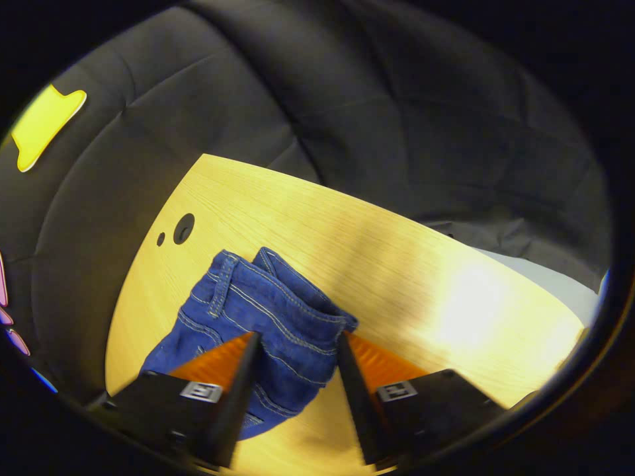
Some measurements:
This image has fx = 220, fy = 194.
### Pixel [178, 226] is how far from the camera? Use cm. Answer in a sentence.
The camera sees pixel [178, 226] at a depth of 27.3 cm.

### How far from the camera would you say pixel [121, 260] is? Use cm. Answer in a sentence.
The distance between the lens and pixel [121, 260] is 28.2 cm.

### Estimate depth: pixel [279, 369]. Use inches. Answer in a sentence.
The z-distance from the camera to pixel [279, 369] is 4.9 in.

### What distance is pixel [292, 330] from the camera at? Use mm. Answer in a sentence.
Pixel [292, 330] lies at roughly 133 mm from the camera.

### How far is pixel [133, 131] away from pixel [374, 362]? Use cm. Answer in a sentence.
The direct distance between pixel [133, 131] and pixel [374, 362] works out to 42.3 cm.

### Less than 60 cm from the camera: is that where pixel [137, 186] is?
yes

